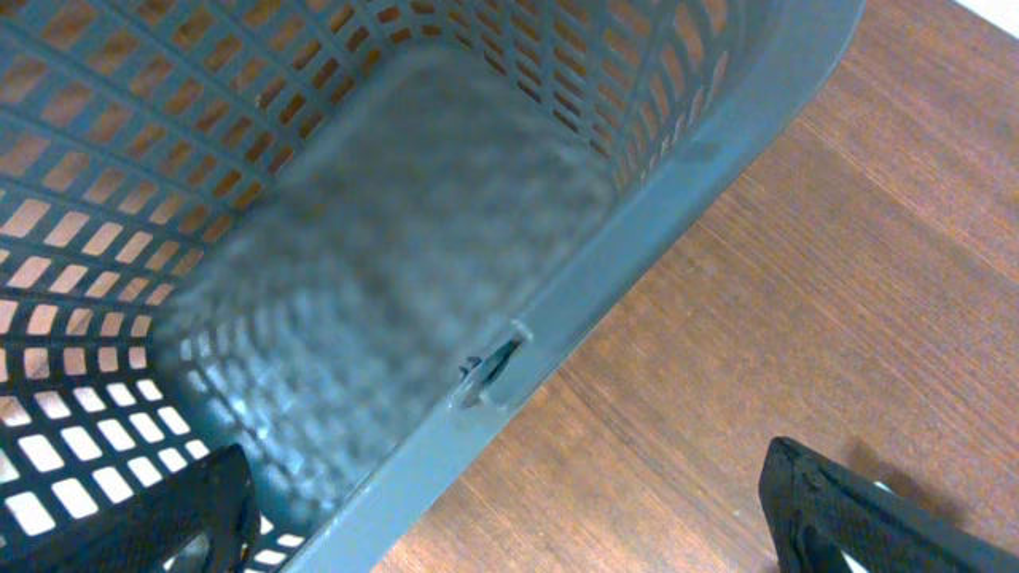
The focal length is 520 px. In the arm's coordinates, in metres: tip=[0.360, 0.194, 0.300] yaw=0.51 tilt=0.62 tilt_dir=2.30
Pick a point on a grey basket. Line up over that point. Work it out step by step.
Grey basket: pixel (171, 97)
Where the gripper would land: (571, 392)
Offset right in the image ≈ -0.232 m
Offset up in the image ≈ 0.175 m
Image right, in the arm's axes = (cos(yaw), sin(yaw)) = (cos(0.51), sin(0.51)) = (0.873, 0.488)
Image up, in the arm's axes = (-sin(yaw), cos(yaw)) = (-0.488, 0.873)
Move = offset right × image right + offset up × image up = -0.232 × (0.873, 0.488) + 0.175 × (-0.488, 0.873) = (-0.288, 0.040) m
Goal = tip + move = (0.360, 0.194) + (-0.288, 0.040) = (0.072, 0.234) m
Distance to move = √((-0.288)² + 0.040²) = 0.291 m
Lined up to begin with (within 0.02 m)? 0.291 ≥ 0.02, so no
